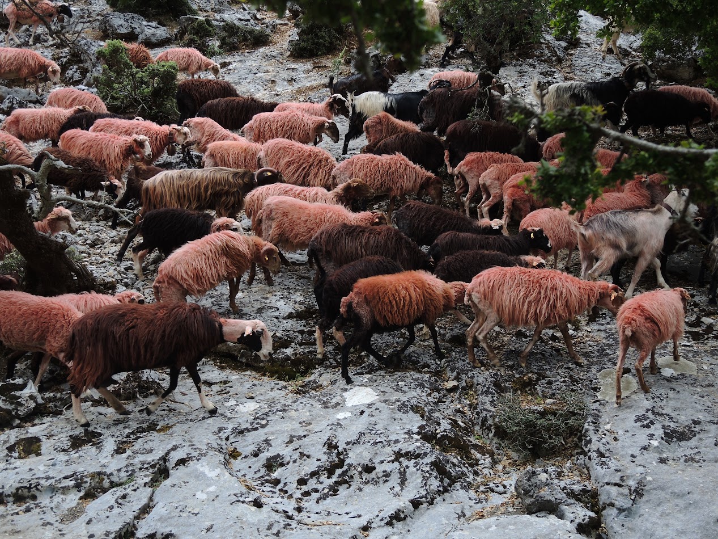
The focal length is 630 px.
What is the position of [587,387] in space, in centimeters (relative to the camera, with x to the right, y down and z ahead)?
(231, 119, 641)

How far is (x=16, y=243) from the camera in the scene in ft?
24.1

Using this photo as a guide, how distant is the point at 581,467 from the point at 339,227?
418cm

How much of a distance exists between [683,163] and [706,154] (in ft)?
0.54

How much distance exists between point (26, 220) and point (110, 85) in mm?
8538

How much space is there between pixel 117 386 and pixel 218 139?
6.34 metres

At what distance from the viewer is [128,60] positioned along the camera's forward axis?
14.8m

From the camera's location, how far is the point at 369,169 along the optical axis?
1027cm

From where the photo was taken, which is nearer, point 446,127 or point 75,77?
point 446,127

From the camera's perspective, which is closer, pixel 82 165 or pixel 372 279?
pixel 372 279

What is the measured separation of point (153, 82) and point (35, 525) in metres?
11.8

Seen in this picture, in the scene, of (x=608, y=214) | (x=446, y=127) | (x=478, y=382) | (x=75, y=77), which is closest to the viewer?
(x=478, y=382)

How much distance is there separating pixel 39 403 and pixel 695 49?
1544 cm

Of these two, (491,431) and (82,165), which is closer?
(491,431)

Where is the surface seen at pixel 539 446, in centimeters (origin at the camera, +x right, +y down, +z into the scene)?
(164, 160, 576)

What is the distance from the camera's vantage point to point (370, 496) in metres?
4.98

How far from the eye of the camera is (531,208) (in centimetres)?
978

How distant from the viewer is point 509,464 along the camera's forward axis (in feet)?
18.7

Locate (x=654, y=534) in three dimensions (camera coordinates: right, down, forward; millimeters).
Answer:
(2080, 1866, 4461)

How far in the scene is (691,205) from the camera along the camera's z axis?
8.96 metres

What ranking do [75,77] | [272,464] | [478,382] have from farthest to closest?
1. [75,77]
2. [478,382]
3. [272,464]

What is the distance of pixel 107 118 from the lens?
12.2m

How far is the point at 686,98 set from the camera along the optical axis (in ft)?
41.1
